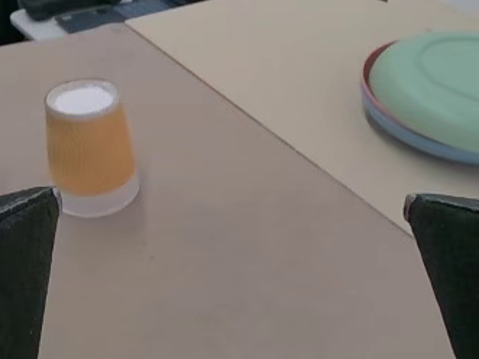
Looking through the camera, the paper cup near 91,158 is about 16.3 inches away.
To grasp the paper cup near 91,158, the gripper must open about 2.4 inches.
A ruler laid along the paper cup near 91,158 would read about 4.0 inches.
